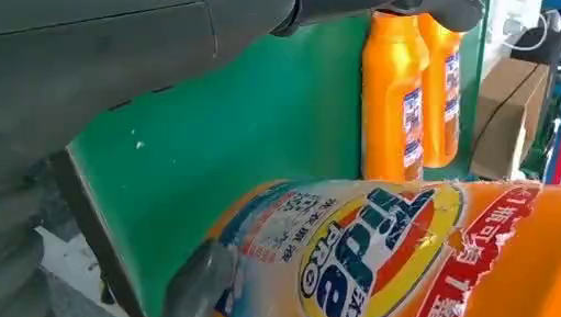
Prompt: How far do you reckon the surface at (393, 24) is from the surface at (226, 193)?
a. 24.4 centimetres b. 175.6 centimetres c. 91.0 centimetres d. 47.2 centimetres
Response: a.

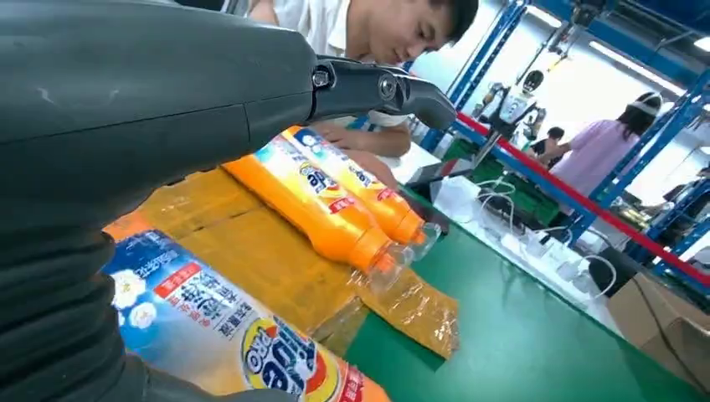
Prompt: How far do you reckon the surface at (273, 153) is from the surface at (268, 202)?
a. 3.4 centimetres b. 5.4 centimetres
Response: b.

